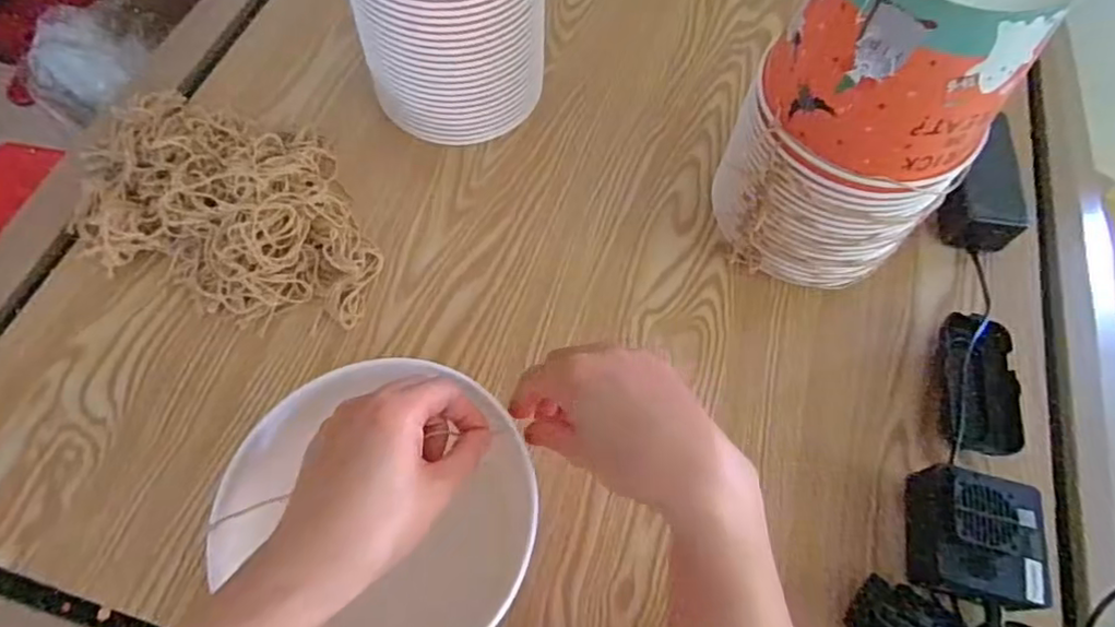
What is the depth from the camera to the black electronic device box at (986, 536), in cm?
45.2
